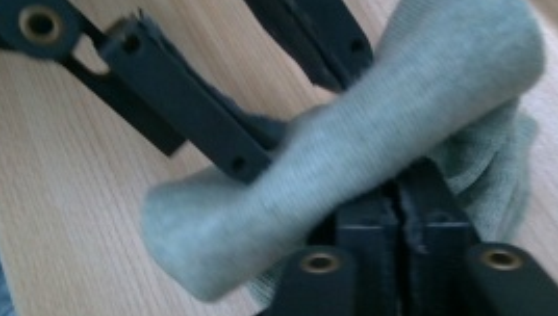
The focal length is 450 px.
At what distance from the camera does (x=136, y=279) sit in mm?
132

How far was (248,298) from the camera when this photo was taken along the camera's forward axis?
0.117 metres

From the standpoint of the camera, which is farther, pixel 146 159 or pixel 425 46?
pixel 146 159

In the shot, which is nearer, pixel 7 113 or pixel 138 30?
pixel 138 30

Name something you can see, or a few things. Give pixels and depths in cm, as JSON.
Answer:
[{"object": "sock", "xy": [361, 134], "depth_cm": 6.7}]

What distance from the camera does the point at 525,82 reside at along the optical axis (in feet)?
0.226

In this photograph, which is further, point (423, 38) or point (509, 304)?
point (423, 38)

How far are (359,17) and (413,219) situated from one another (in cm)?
9.3

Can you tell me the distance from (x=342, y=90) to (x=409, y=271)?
1.79 inches

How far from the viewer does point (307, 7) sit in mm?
83

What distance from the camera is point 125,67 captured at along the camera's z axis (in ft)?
0.238

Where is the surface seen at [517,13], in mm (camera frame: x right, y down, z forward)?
(37, -23, 65)

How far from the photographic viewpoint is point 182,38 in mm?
155

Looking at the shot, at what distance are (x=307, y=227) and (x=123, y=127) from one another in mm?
98

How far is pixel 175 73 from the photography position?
0.074 metres

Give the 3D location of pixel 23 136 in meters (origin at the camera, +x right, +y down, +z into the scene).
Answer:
(-0.082, -0.007, 0.160)

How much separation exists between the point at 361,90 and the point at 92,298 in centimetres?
10.5

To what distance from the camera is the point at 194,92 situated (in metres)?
0.076
